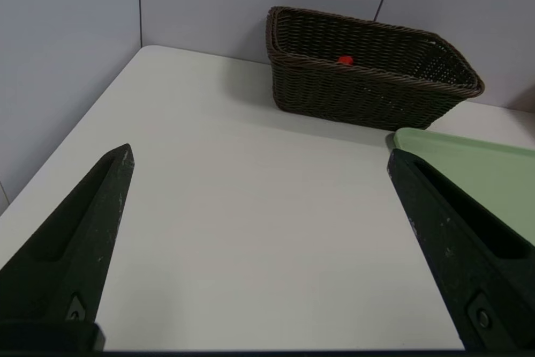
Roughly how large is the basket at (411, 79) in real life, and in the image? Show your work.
Real size ≈ 27.1 cm
Opposite edges: (268, 55), (479, 94)
Apparent size = sqrt((479 - 268)^2 + (94 - 55)^2) = 215 px
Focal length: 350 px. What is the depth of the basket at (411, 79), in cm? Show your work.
Depth = focal length * real size / apparent size = 350 * 27.1 / 215 = 44.1 cm
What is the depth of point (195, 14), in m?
0.603
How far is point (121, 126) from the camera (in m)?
0.442
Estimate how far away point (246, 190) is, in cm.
38.2
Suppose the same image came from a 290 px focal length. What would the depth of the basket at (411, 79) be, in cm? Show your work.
Depth = focal length * real size / apparent size = 290 * 27.1 / 215 = 36.6 cm
